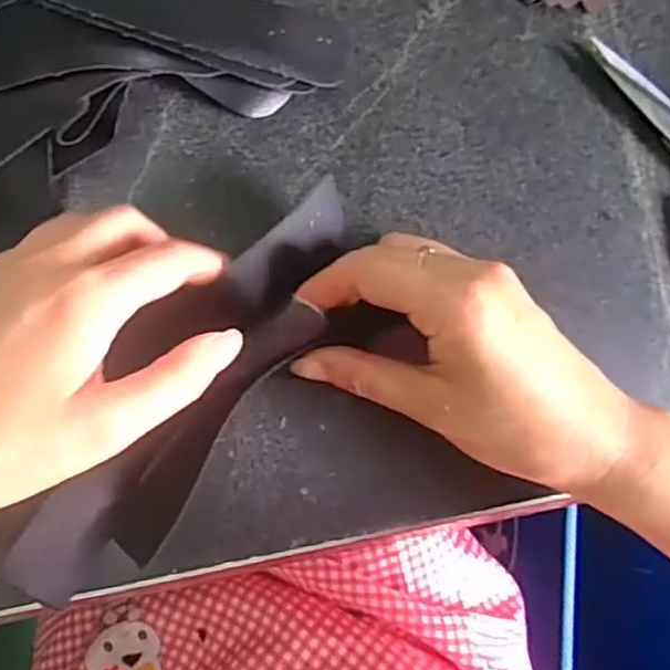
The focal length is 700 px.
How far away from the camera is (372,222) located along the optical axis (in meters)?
0.336

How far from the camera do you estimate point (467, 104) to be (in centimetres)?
34.8

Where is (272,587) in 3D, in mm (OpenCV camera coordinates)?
(-39, 139, 414)

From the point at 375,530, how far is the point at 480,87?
8.63 inches

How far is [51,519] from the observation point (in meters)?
0.288

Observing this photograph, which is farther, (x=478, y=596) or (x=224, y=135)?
(x=478, y=596)

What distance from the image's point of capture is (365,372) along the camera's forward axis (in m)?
0.289

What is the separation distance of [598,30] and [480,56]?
0.218ft

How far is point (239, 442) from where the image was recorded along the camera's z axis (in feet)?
1.051

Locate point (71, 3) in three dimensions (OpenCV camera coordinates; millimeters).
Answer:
(-114, -144, 275)

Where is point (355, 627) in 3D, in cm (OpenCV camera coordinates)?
(0.7, 15.4, 40.4)

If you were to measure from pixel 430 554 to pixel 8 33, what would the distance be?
0.362 m

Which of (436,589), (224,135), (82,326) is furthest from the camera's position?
(436,589)

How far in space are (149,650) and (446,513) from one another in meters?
0.194

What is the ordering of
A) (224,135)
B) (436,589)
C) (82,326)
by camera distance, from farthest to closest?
(436,589)
(224,135)
(82,326)

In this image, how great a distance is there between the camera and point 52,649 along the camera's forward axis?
1.423ft

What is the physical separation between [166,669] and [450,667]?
0.513 ft

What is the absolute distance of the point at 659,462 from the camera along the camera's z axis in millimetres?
274

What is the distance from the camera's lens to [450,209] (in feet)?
1.132

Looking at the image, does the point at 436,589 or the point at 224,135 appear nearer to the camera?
the point at 224,135

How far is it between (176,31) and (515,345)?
0.194 m

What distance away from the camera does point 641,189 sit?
1.204ft
